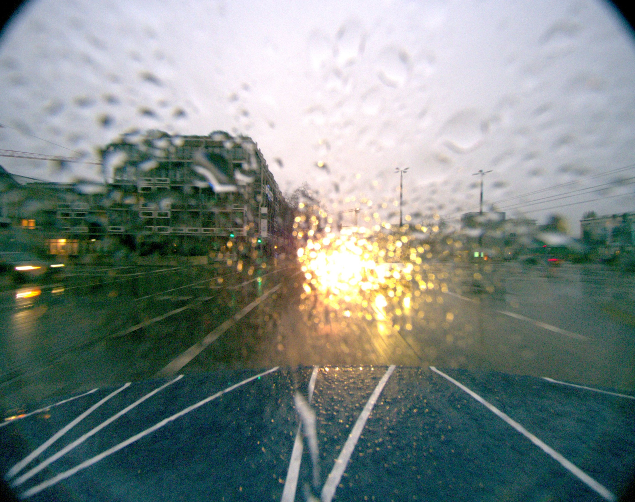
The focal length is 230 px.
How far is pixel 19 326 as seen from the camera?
16.8ft

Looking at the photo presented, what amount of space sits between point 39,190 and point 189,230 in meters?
34.3

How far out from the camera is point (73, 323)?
17.7ft

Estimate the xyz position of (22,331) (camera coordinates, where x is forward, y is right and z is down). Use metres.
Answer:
(4.80, -6.31, 1.72)

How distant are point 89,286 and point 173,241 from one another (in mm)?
34854

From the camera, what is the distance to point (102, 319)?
5.70 metres

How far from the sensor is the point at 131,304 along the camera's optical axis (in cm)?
725

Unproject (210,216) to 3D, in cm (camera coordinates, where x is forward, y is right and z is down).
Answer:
(3819, -1811, -583)

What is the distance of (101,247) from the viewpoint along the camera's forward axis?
40.7 metres

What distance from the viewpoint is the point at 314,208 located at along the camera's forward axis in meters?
47.1

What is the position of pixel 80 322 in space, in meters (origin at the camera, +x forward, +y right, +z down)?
(5.51, -5.82, 1.74)

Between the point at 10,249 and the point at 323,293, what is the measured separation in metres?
46.4

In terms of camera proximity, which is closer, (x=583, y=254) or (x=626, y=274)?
(x=626, y=274)

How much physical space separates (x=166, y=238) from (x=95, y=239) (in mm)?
14483

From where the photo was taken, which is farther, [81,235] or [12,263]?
[81,235]

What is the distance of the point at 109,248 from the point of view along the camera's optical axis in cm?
4035

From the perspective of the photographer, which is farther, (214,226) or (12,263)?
(214,226)

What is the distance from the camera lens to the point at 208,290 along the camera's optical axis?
974cm

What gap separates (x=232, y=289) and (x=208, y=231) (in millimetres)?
32199

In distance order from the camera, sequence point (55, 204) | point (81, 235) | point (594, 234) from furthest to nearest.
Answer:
point (594, 234) → point (81, 235) → point (55, 204)

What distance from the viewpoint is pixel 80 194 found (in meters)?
40.0

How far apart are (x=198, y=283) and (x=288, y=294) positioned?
5.49m

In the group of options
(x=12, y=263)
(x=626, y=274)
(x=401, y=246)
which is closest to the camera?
(x=626, y=274)
